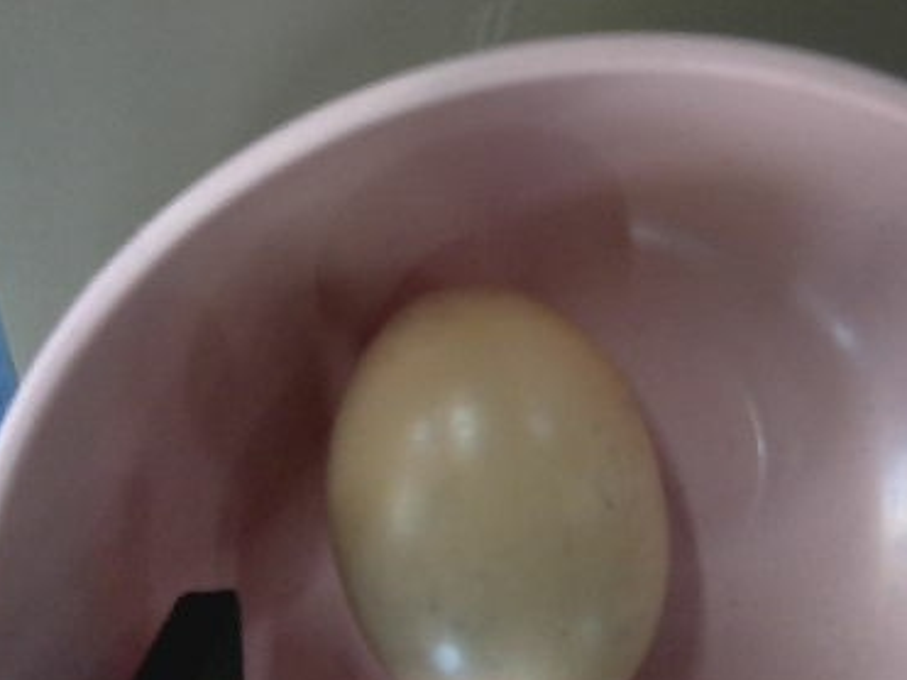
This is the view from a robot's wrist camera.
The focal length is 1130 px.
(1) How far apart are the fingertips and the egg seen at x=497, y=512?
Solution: 3.1 centimeters
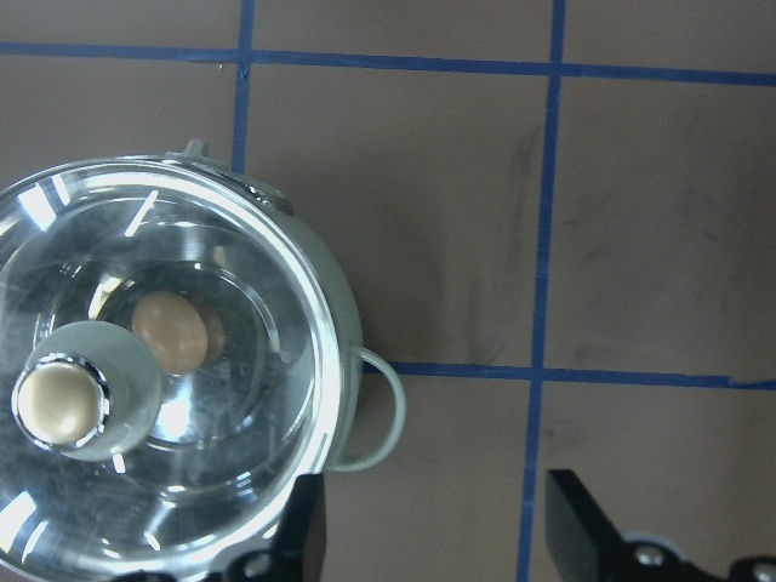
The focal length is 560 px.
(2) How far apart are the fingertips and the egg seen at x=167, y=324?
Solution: 25.8 centimeters
